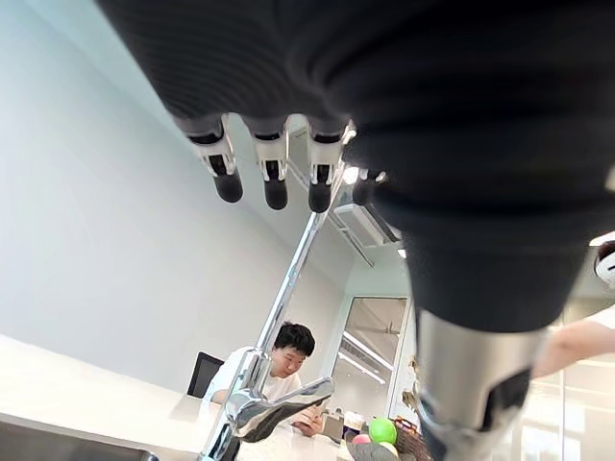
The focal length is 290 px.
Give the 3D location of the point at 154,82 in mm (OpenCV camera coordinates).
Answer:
(-42, -41, 76)

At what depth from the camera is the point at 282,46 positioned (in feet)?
0.198

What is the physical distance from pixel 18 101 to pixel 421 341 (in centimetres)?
244.4

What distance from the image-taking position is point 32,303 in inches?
65.28

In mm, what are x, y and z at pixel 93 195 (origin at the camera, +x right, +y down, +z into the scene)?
(-1441, -279, 1883)

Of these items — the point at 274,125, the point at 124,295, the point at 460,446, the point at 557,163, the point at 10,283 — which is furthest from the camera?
the point at 124,295

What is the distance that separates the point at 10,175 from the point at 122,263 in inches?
29.78

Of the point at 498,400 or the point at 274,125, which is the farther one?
the point at 274,125

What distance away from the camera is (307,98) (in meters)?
0.075

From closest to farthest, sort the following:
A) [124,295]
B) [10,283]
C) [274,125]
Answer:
[274,125] → [10,283] → [124,295]

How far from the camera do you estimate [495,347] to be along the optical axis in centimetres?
6.2

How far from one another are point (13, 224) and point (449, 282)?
7.582ft

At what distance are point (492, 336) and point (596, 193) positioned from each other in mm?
33

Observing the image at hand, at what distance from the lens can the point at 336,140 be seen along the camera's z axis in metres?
0.146

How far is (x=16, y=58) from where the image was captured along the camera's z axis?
63.34 inches

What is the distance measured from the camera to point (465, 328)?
6.2 cm

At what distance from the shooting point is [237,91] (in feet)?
0.234

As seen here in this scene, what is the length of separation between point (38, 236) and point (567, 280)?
7.632 ft

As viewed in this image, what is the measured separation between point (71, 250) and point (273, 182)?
2.190m

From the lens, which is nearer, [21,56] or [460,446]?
[460,446]

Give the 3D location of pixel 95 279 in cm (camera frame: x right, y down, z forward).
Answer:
(-142.9, 26.8, 188.2)

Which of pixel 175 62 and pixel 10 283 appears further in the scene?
pixel 10 283

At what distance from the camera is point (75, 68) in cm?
181.1
